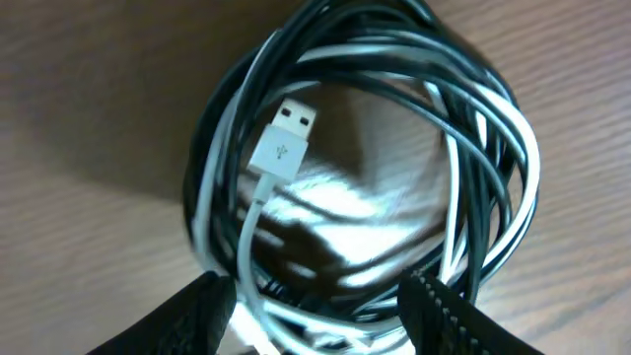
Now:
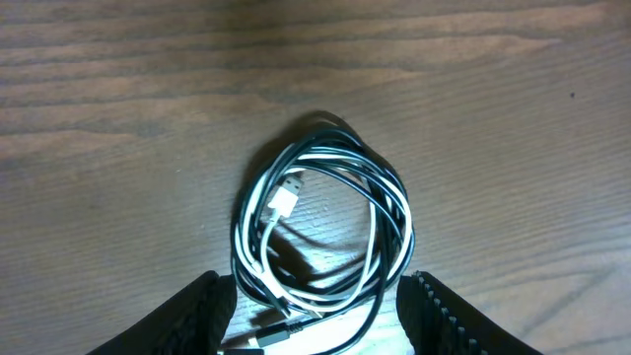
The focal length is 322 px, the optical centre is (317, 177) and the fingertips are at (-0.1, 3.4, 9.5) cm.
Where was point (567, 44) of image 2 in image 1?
out of view
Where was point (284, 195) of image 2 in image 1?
[279, 142]
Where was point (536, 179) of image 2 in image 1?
out of view
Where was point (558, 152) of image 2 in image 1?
out of view
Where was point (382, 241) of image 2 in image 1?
[470, 206]
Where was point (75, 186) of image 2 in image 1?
out of view
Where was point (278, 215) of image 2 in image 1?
[270, 185]
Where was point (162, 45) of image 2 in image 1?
out of view
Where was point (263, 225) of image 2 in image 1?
[246, 203]
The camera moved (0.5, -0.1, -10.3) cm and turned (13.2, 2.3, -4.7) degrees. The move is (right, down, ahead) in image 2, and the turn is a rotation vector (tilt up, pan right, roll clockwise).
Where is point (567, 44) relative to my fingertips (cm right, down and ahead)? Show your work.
Match in image 1: out of view, so can't triangulate
Estimated depth: about 22.0 cm
Right of the camera: about 17.3 cm
Down from the camera: about -9.2 cm
From the fingertips = (right, down, depth) - fingertips = (17.3, -9.2, 22.0) - (-0.1, 3.4, 9.5) = (17.4, -12.6, 12.5) cm
If I closed now, would that point be between the fingertips? no
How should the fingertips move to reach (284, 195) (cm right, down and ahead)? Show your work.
Match in image 1: (279, 142)
Lens distortion: small
Without the rotation = (279, 142) rotated by (-13.2, -2.3, 4.7) degrees = (266, 213)
Shift in x = 266 - 284 = -18 px
Pixels from centre = 266 - 317 = -51 px
Depth = (focal length * move right - pixels from centre * move ahead) / shift = (322 * 0.5 - (-51) * (-10.3)) / (-18) = (161 - 525.3) / (-18) = -364.3 / (-18) = 20.2 cm
Right of the camera = (x - centre x) * depth / focal length = (284 - 317) * 20.2 / 322 = -2.1 cm
Down from the camera = (y - centre y) * depth / focal length = (195 - 177) * 20.2 / 322 = 1.1 cm
From the fingertips = (right, down, depth) - fingertips = (-2.1, 1.1, 20.2) - (-0.1, 3.4, 9.5) = (-2.0, -2.3, 10.7) cm
If I closed now, would that point be between the fingertips? no
